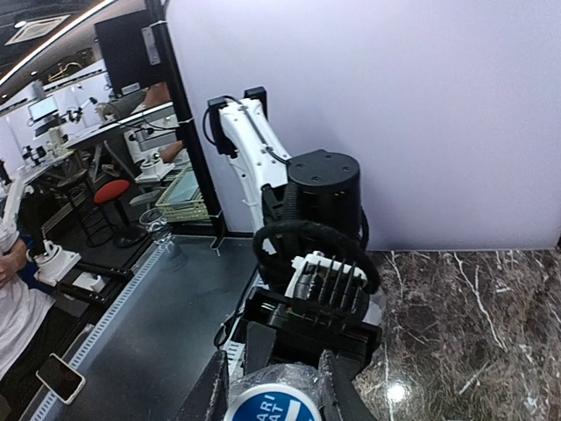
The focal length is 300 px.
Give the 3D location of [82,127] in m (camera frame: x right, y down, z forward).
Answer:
(-2.155, -0.952, 2.864)

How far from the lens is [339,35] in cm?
50.5

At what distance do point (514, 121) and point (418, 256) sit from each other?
0.389 m

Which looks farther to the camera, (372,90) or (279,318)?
(372,90)

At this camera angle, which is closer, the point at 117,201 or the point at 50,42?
the point at 117,201

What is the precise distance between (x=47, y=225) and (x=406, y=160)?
10.751 feet

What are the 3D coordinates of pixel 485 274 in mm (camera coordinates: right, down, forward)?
(486, 145, 558)

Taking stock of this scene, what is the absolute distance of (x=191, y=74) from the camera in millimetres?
635

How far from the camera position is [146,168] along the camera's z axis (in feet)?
4.247

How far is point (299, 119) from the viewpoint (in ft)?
2.063

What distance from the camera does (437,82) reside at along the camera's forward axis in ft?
1.630

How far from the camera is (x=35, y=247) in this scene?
763 mm

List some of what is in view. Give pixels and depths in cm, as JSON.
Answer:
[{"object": "white cap", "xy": [270, 404], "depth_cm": 8.1}]

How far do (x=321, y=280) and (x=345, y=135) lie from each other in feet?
1.783

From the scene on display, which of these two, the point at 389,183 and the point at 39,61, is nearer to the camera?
the point at 389,183

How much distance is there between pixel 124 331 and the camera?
0.629m

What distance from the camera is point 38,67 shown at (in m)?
3.247

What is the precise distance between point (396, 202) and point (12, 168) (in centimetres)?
345.4
